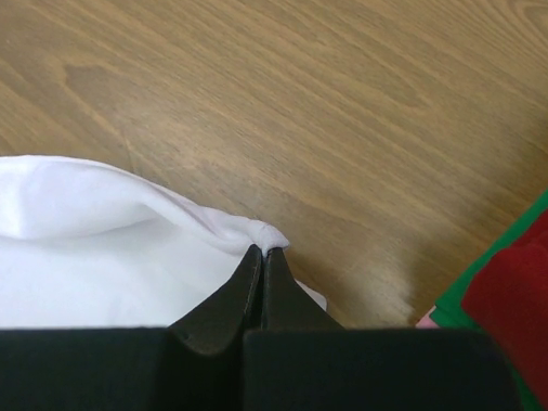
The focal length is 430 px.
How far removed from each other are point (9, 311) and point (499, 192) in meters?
0.28

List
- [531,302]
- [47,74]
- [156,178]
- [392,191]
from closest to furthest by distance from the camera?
[531,302], [392,191], [156,178], [47,74]

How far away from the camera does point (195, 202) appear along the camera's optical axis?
23.9 cm

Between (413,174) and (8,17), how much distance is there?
27.3 centimetres

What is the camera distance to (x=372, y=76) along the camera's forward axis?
233 mm

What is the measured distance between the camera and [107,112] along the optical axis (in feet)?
0.84

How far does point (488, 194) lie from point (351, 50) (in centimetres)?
10.8

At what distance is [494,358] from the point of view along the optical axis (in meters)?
0.03

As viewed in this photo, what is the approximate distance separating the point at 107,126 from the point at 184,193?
0.07m

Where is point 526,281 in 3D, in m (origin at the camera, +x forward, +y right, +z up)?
(0.121, 0.073, -0.022)

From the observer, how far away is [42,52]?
0.27 meters

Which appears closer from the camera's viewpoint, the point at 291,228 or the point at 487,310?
the point at 487,310

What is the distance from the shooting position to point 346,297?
0.724 feet

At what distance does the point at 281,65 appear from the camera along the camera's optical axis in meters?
0.24

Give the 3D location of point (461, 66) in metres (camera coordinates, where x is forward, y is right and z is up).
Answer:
(0.227, 0.102, 0.075)

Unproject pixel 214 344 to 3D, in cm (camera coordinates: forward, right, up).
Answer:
(7.0, -1.0, -2.3)

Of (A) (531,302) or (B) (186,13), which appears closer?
(A) (531,302)

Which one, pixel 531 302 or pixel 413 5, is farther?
pixel 413 5

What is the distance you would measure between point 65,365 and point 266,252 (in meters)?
0.11

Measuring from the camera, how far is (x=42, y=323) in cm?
23.9

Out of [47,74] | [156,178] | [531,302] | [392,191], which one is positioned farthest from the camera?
[47,74]

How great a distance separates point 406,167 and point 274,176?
0.07 metres

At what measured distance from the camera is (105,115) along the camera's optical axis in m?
0.26
